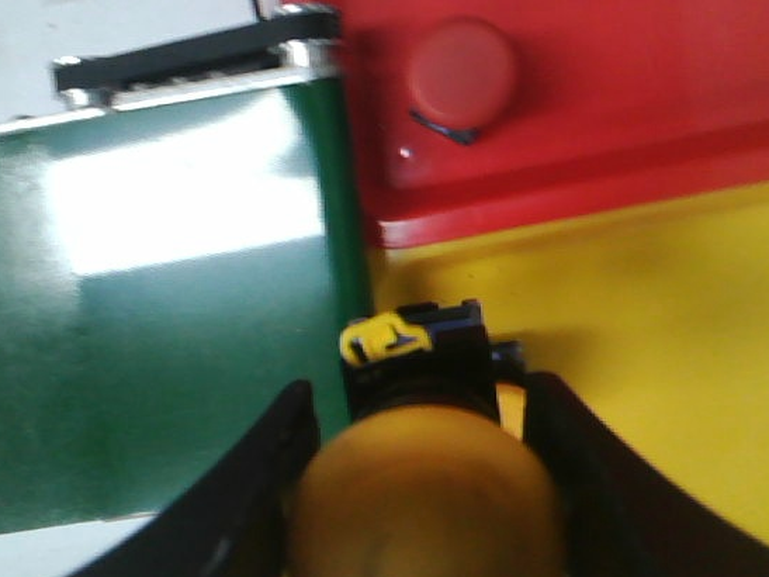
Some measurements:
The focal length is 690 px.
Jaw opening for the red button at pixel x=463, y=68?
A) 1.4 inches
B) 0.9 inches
A
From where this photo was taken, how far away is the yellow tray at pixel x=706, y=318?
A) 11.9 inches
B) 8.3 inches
A
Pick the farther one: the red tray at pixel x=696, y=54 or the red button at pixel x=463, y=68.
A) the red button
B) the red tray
B
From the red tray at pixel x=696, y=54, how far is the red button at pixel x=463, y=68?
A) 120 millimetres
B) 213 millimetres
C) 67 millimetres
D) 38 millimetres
A
